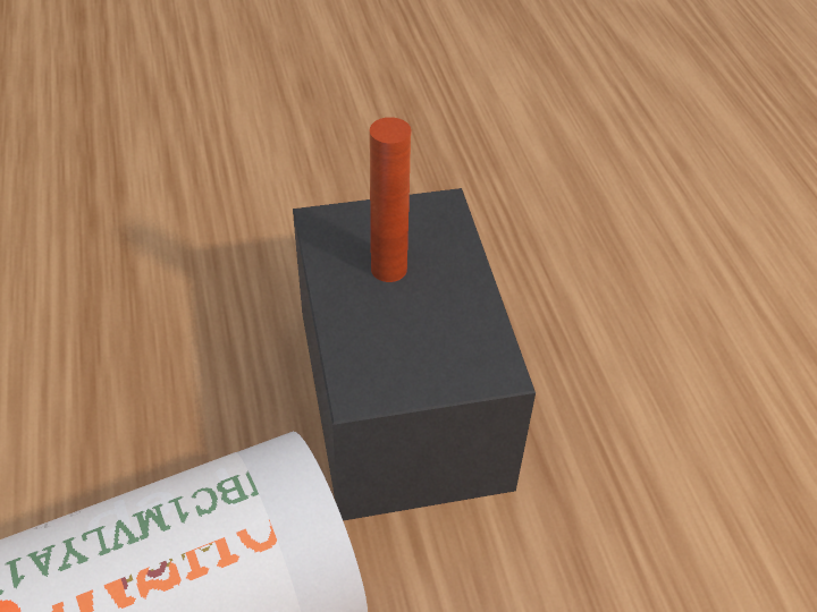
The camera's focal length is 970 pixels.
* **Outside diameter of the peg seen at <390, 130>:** 10 mm
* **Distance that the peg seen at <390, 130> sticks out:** 48 mm
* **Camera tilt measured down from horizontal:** 49°
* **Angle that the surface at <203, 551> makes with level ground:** 18°
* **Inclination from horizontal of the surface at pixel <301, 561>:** 38°
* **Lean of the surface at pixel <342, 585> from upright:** 31°
